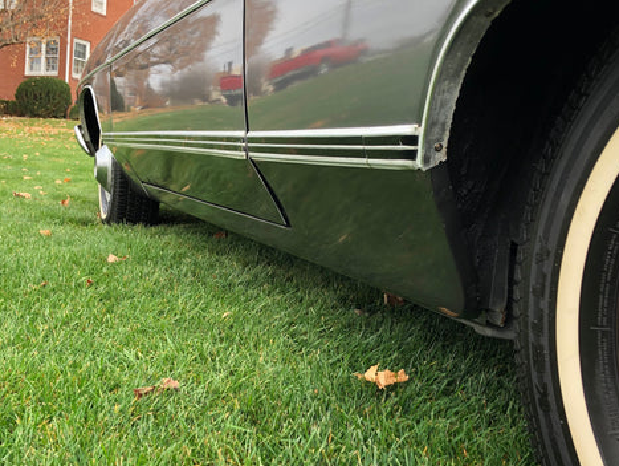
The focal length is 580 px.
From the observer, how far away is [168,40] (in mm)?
2108

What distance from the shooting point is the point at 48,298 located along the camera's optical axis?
2.08m

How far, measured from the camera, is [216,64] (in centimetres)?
170

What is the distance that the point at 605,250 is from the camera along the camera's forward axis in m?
0.85

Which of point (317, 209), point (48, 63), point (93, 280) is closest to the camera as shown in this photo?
point (317, 209)

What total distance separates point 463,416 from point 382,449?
0.27 m

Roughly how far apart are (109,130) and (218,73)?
1.60 meters

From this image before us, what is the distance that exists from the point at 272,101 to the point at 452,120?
0.53 m

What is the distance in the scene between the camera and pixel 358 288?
7.65ft

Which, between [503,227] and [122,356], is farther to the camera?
[122,356]

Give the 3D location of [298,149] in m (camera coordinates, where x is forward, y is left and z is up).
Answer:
(1.33, 0.02, 0.19)

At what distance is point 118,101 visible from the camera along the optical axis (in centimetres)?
284

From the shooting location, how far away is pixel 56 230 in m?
3.28

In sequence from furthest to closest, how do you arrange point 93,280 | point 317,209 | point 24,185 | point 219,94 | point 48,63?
point 48,63
point 24,185
point 93,280
point 219,94
point 317,209

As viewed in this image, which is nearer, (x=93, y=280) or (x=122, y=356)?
(x=122, y=356)

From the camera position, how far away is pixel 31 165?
7.48 meters

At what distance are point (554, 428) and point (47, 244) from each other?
2575 mm

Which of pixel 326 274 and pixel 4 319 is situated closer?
pixel 4 319

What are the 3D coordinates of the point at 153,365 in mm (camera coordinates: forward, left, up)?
(1588, 423, -358)

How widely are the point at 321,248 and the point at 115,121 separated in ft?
6.05

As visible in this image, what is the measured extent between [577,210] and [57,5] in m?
19.4

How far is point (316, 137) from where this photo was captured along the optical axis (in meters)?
1.25

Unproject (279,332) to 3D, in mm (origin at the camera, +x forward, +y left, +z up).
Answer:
(1869, 97, -318)
